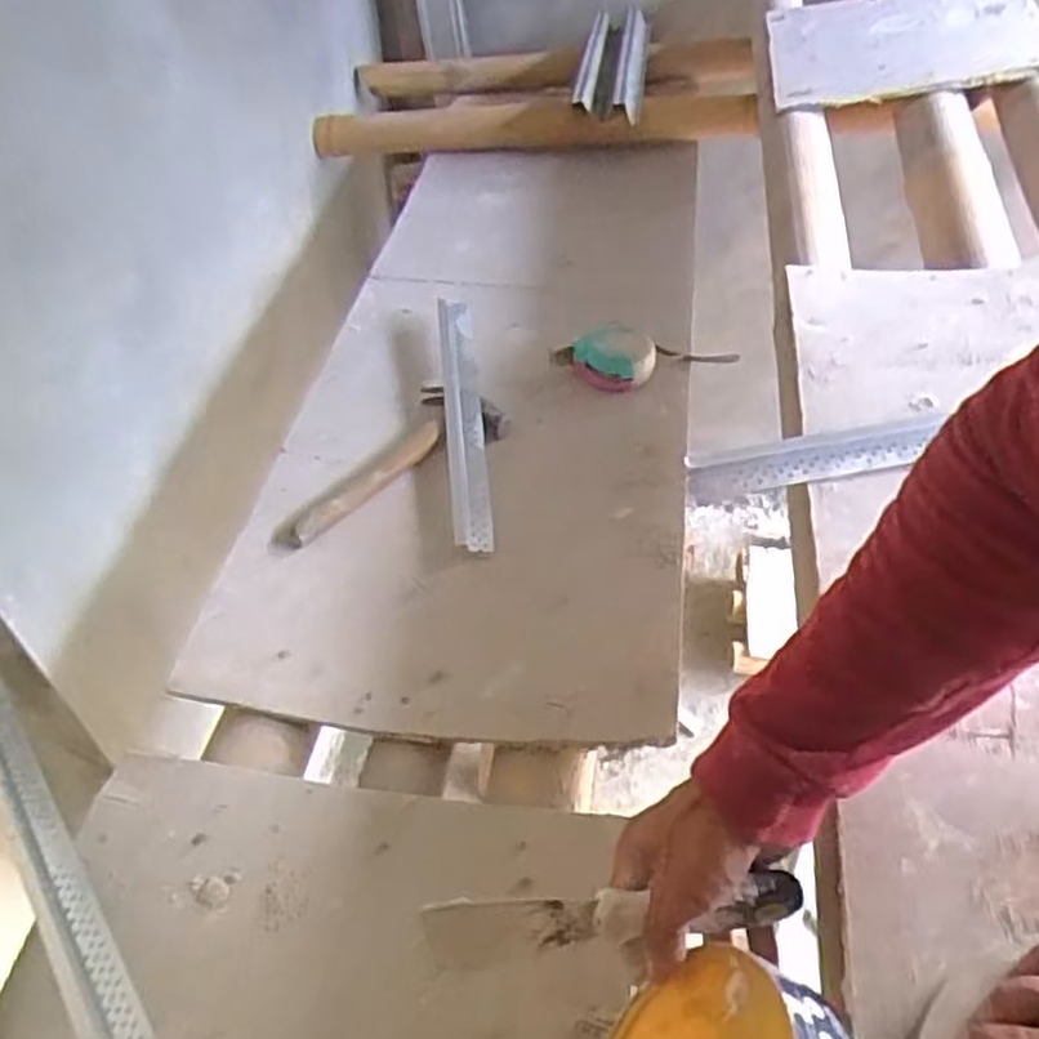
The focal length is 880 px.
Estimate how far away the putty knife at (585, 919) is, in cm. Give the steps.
Edges: (426, 938), (803, 900)
Actual span across the line of sight: about 20.0 cm
Span in pixels = sqrt((803 - 426)^2 + (938 - 900)^2) = 379 px
Depth = focal length * actual span / span in pixels = 880 * 20.0 / 379 = 46.4 cm
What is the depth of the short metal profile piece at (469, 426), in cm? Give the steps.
Edges: (455, 301), (476, 554)
Actual span across the line of sight: about 28.0 cm
Span in pixels = sqrt((476 - 455)^2 + (554 - 301)^2) = 254 px
Depth = focal length * actual span / span in pixels = 880 * 28.0 / 254 = 97.0 cm
